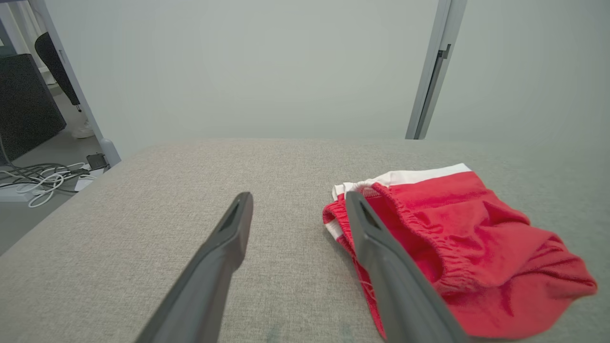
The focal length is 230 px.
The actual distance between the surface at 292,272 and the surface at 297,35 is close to 591 millimeters.
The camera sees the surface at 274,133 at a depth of 727 millimeters.
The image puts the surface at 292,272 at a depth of 192 millimeters.
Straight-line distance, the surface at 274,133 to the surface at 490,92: 632 millimeters.
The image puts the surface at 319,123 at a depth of 706 millimeters.
